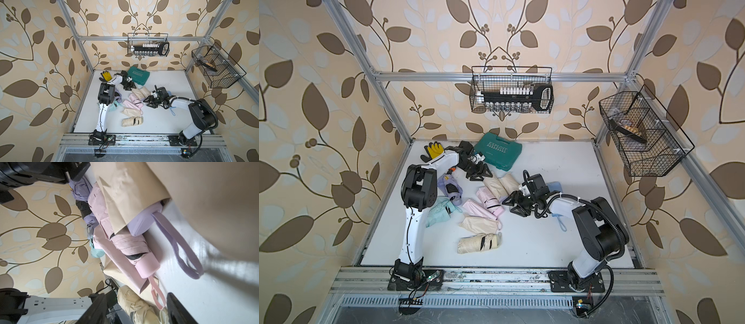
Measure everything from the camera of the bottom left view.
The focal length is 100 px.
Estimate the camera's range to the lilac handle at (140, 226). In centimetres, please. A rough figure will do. 9
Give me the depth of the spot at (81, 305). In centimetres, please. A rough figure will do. 40
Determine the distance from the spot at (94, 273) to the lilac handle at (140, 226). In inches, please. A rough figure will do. 31
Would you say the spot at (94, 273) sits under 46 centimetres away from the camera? no
